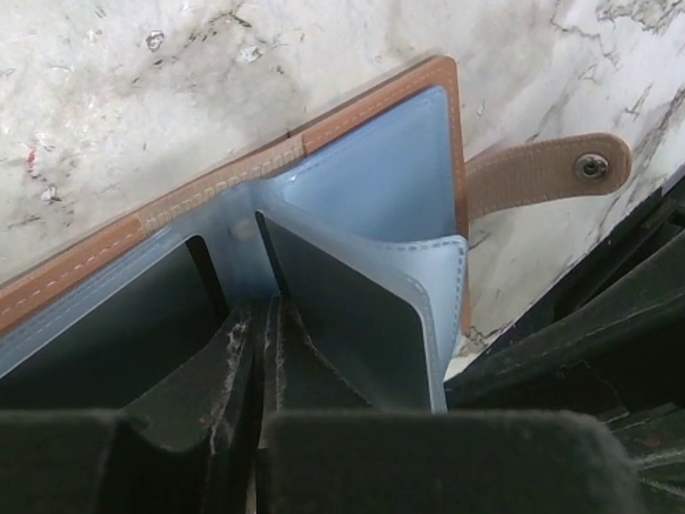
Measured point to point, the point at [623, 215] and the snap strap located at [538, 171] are 14 cm apart.
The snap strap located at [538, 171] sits 19 cm from the camera.
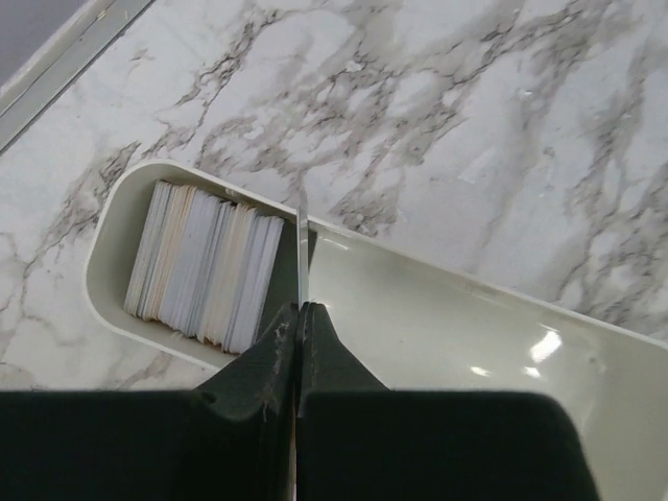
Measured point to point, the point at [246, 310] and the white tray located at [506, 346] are 18 cm apart.
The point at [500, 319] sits 31 cm from the camera.
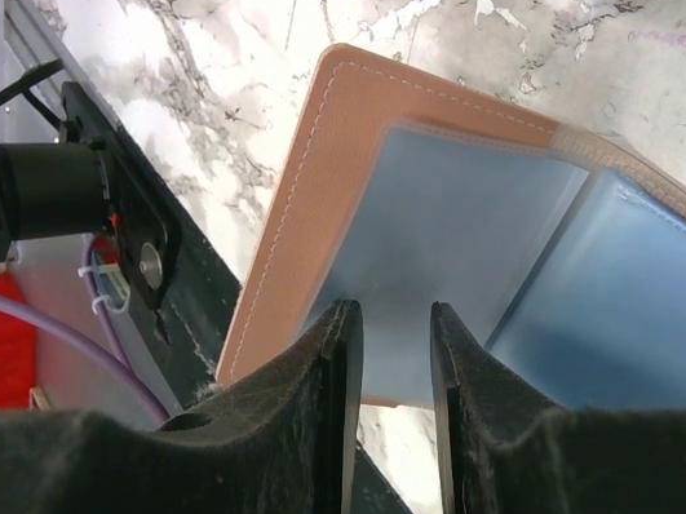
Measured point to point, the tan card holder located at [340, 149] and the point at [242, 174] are 17 cm apart.
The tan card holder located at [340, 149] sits 12 cm from the camera.
